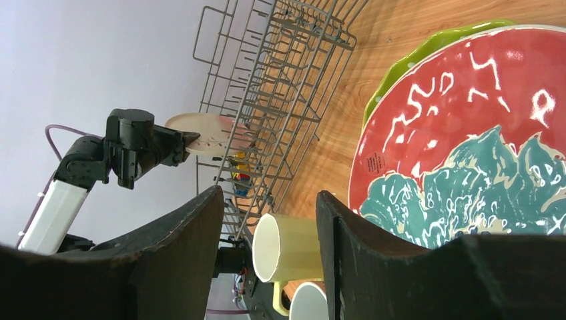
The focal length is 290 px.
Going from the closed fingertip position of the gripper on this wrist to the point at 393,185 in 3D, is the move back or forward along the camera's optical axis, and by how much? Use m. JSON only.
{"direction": "forward", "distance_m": 0.118}

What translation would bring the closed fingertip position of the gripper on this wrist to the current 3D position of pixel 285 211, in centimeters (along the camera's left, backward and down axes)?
(-1.6, -42.2, 8.7)

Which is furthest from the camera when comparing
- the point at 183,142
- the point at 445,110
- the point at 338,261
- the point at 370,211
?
the point at 183,142

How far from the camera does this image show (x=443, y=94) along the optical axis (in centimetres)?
23.1

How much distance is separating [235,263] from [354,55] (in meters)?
0.526

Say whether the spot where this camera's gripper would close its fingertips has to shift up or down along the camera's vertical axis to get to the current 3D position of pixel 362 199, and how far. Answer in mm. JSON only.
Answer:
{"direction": "down", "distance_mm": 24}

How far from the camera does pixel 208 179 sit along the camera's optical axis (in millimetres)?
954

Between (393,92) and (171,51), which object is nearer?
(393,92)

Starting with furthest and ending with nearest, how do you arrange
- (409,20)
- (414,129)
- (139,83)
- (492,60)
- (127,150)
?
(139,83), (127,150), (409,20), (414,129), (492,60)

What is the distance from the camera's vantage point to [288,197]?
1.882 ft

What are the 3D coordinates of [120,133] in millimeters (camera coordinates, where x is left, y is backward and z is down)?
(261, -465, -40)

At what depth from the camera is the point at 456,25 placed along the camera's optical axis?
0.961ft

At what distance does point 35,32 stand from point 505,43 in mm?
951

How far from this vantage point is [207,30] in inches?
33.18

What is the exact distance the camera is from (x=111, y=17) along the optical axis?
0.753m

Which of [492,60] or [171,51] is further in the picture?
[171,51]

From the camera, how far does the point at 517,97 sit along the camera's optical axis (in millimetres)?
184

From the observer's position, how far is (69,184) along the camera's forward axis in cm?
47.4

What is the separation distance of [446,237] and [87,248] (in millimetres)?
666

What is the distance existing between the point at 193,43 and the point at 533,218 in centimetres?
86.8

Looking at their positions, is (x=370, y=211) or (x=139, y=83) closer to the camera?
(x=370, y=211)

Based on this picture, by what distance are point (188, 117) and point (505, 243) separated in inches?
30.43

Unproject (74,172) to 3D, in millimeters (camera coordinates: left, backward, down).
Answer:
(337, -465, 23)

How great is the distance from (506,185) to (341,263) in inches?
6.41

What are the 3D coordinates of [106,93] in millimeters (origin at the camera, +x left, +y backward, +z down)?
(484, -791, -181)

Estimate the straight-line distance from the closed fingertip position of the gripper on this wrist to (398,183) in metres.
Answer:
0.162

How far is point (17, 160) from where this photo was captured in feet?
2.483
